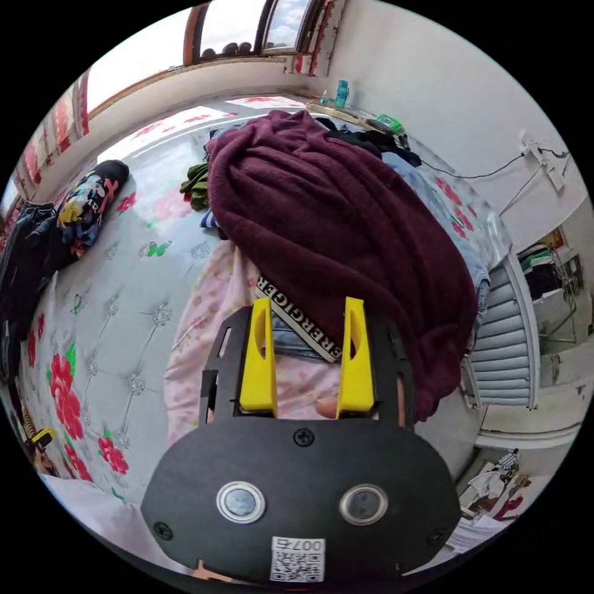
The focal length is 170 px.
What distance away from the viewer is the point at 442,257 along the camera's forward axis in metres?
0.202

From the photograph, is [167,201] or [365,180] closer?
[365,180]

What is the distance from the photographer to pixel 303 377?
21.0 centimetres

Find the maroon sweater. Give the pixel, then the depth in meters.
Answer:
(334,229), 0.217 meters

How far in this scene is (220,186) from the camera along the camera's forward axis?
0.211 metres

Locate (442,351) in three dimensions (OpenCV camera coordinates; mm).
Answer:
(234, 77, 220)

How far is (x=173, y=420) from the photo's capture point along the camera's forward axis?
0.482 ft

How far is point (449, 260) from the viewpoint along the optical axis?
201 mm

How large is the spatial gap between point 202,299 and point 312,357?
0.171 m

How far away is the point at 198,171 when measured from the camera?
10.72 inches

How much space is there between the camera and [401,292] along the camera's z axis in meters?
0.215

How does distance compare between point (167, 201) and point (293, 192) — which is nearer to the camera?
point (293, 192)

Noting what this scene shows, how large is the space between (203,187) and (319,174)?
0.208 m

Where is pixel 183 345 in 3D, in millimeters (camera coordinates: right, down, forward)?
(-151, 55, 197)

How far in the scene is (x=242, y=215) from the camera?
21.8 cm

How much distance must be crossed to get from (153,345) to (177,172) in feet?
1.398

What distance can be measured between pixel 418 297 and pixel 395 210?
0.415ft
